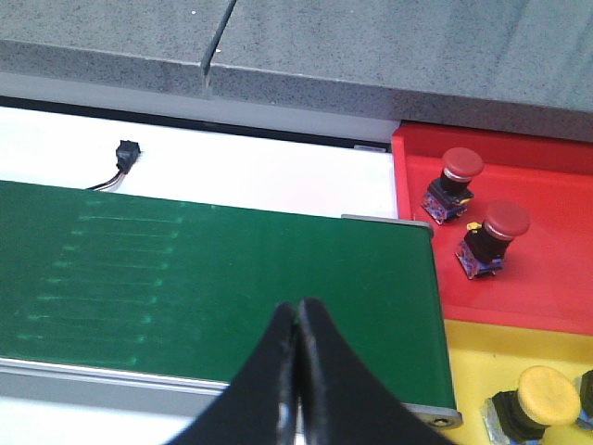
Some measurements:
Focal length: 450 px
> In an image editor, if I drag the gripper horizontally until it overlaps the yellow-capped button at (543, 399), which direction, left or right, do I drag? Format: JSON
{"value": "right"}
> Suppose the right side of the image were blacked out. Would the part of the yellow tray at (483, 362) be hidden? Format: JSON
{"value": "yes"}
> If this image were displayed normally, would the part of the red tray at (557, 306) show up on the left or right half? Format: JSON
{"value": "right"}
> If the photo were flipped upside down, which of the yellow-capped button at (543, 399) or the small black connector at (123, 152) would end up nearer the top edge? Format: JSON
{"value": "the yellow-capped button"}
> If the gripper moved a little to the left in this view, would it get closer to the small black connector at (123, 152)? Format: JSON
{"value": "yes"}
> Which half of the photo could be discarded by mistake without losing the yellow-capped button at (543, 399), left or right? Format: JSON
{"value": "left"}
